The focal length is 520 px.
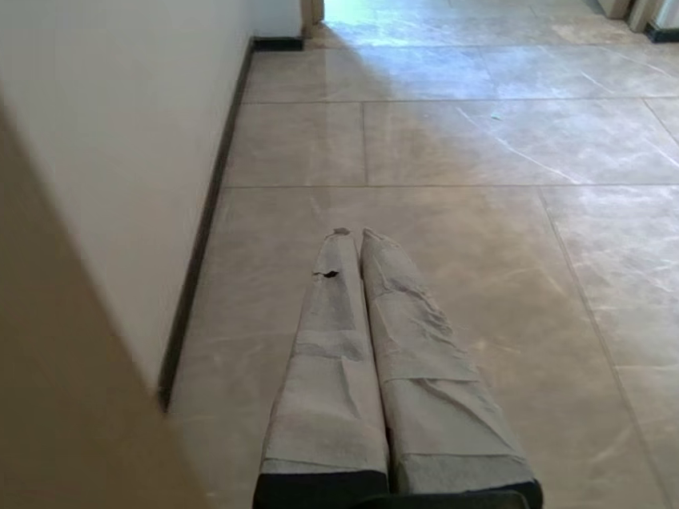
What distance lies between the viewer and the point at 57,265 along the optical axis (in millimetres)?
245

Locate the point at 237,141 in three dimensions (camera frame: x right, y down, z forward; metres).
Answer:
(-0.280, -0.308, 1.416)

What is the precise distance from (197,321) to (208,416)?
0.674 ft

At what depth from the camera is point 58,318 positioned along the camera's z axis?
245mm

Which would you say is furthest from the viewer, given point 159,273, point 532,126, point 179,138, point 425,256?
point 532,126

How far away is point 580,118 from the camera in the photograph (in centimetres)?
149.1

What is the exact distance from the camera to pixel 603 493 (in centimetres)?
75.9

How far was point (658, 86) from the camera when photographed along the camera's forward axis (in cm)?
162.1

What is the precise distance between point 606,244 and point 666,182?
1.003 ft

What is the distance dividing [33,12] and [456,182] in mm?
975

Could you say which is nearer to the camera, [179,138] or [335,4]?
[179,138]

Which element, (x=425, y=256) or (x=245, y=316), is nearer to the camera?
(x=245, y=316)

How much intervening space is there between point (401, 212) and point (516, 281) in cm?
29.9

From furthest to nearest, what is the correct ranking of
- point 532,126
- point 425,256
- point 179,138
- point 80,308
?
point 532,126
point 425,256
point 179,138
point 80,308

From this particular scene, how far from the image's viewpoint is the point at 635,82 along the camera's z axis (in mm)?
1639

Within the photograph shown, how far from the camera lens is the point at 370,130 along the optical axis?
4.781 ft

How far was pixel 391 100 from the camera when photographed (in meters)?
1.572

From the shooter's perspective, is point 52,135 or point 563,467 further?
point 563,467

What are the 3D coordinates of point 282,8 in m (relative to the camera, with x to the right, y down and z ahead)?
(-0.190, -0.807, 1.725)

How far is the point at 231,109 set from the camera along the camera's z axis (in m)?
1.448

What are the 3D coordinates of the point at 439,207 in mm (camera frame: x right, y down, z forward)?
(229, -107, 1219)

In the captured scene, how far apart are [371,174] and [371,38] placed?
2.700 ft

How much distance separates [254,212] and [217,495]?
0.646 m
